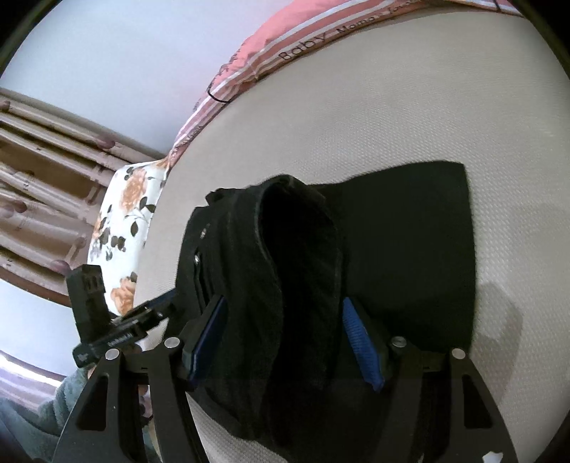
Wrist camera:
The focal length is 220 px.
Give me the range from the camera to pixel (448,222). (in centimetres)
9.0 cm
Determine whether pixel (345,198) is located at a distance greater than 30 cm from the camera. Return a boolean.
False
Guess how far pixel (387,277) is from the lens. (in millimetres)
105 mm
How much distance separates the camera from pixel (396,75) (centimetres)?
13.8 cm
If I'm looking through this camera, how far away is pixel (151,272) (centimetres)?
41.2 cm
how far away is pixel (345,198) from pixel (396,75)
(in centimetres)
14.2 cm
